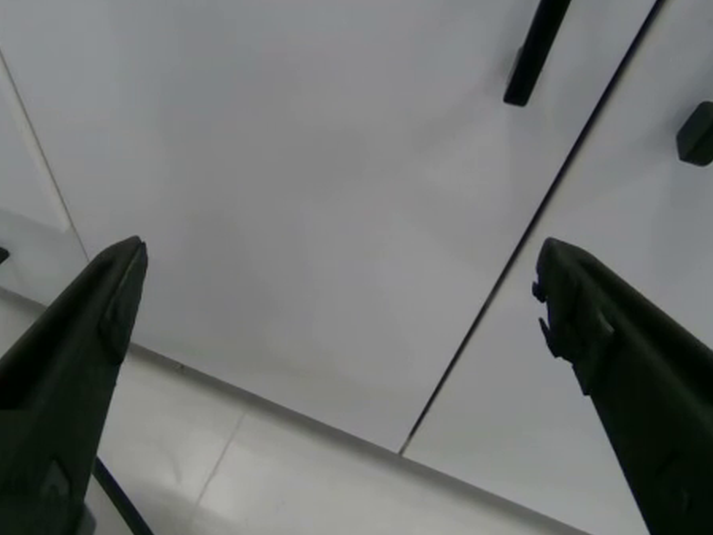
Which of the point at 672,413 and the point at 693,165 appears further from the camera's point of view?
the point at 693,165

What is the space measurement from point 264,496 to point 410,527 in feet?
0.606

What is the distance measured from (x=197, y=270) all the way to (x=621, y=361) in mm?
452

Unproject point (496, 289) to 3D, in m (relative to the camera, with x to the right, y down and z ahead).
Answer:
(0.100, 0.016, 0.385)

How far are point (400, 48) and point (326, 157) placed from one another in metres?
0.092

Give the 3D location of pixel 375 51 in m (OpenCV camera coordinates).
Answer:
(0.009, -0.113, 0.273)

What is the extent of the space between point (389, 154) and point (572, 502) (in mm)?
456

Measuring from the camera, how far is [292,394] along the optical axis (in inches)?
24.69

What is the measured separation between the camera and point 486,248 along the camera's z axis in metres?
0.354

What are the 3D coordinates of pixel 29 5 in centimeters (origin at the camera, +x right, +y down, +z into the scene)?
(-21.3, -17.1, 31.6)

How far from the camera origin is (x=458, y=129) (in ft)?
0.965

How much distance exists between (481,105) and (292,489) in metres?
0.547

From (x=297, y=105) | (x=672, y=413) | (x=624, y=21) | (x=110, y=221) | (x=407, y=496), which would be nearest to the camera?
(x=672, y=413)

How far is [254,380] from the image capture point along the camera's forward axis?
25.40 inches

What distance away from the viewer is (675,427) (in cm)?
8.1

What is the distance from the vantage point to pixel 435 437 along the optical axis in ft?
1.864

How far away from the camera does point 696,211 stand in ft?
0.946

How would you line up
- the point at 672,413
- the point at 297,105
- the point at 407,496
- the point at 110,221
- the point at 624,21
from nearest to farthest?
the point at 672,413
the point at 624,21
the point at 297,105
the point at 110,221
the point at 407,496

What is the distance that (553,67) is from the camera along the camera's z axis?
253 millimetres

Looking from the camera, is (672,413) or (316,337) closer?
(672,413)

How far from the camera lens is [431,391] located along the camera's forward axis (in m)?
0.509

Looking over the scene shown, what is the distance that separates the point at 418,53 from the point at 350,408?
1.404ft

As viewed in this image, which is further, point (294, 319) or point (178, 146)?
point (294, 319)
